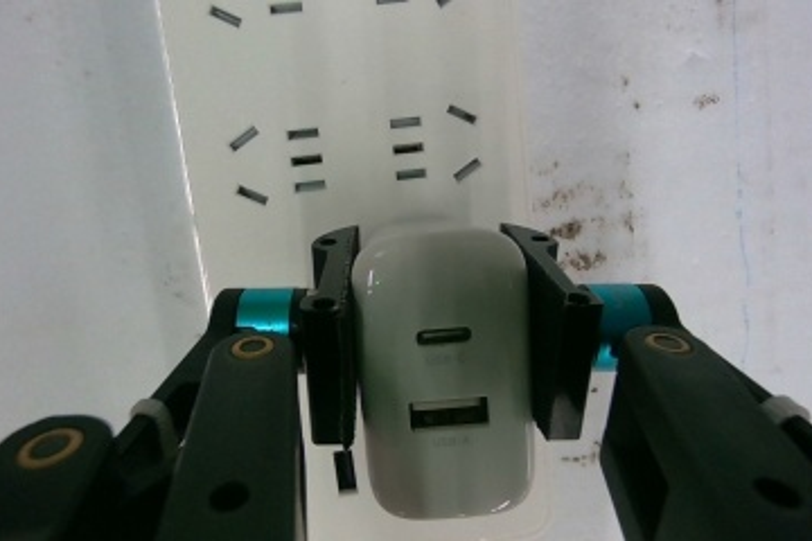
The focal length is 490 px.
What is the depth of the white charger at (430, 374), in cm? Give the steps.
Actual size ≈ 2.9 cm
Endpoints: (359, 379), (528, 368)
Size in the image = sqrt((528 - 359)^2 + (379 - 368)^2) = 169 px
Depth = focal length * actual size / size in the image = 490 * 2.9 / 169 = 8.4 cm
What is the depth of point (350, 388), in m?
0.084
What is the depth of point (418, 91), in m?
0.120
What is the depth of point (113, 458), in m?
0.057
